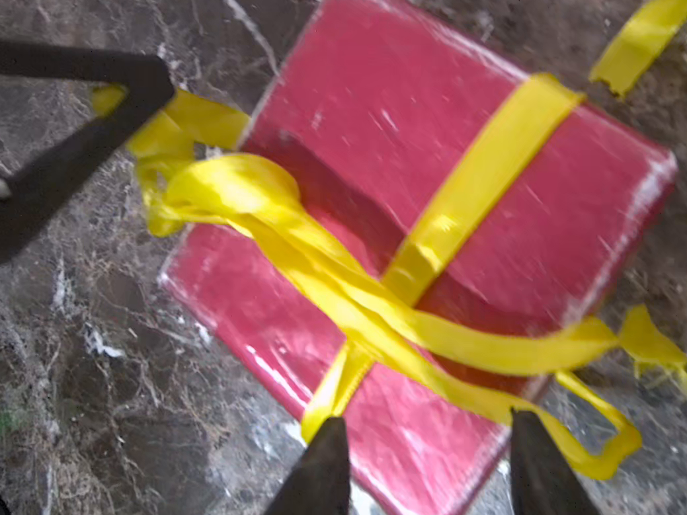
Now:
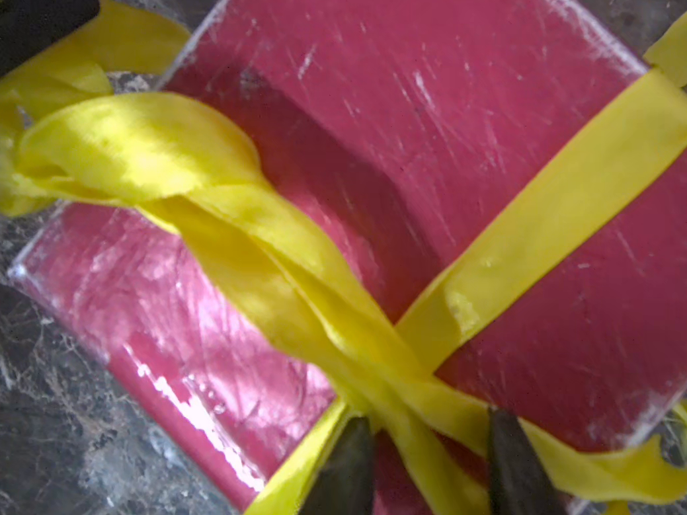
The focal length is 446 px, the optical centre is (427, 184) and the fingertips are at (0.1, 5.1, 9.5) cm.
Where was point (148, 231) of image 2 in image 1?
[235, 239]
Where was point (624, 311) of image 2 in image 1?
[539, 241]
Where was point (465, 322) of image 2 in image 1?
[431, 267]
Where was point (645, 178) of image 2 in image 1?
[535, 146]
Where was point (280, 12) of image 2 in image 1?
[299, 92]
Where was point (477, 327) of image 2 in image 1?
[440, 269]
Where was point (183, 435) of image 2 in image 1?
[262, 375]
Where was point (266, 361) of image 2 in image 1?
[310, 314]
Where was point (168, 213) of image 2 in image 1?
[245, 223]
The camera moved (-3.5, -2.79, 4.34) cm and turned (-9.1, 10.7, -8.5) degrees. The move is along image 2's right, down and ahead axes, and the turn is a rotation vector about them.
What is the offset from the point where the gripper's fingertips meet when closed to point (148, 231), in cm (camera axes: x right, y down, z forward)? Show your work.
Match in image 1: (235, 239)
Lens distortion: small
Corrected for the turn = (235, 239) rotated by (9.1, -10.7, 8.5) degrees = (126, 131)
Disparity in y = 131 - 231 = -100 px
Pixels from centre = 131 - 184 = -53 px
Depth = (focal length · move down - pixels from centre · move ahead) / disparity = (446 · (-2.79) - (-53) · 4.34) / (-100) = (-1244.34 - (-230.02)) / (-100) = -1014.32 / (-100) = 10.1 cm
Right of the camera = (x - centre x) · depth / focal length = (148 - 427) · 10.1 / 446 = -6.3 cm
Down from the camera = (y - centre y) · depth / focal length = (231 - 184) · 10.1 / 446 = 1.1 cm
Offset = (right, down, depth) - fingertips = (-6.3, 1.1, 10.1) - (0.1, 5.1, 9.5) = (-6.4, -4.0, 0.6) cm
Would the fingertips close on that exact spot? no
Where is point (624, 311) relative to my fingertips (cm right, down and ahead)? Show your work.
Match in image 1: (539, 241)
Lens distortion: small
Corrected for the turn = (539, 241) rotated by (9.1, -10.7, 8.5) degrees = (449, 179)
Disparity in x = 449 - 624 = -175 px
Pixels from centre = 449 - 427 = 22 px
Depth = (focal length · move right - pixels from centre · move ahead) / disparity = (446 · (-3.5) - 22 · 4.34) / (-175) = (-1561 - 95.48) / (-175) = -1656.48 / (-175) = 9.5 cm
Right of the camera ≈ 4.2 cm
Down from the camera ≈ 2.5 cm
Offset = (right, down, depth) - fingertips = (4.2, 2.5, 9.5) - (0.1, 5.1, 9.5) = (4.1, -2.6, 0.0) cm
Would the fingertips close on that exact spot? no
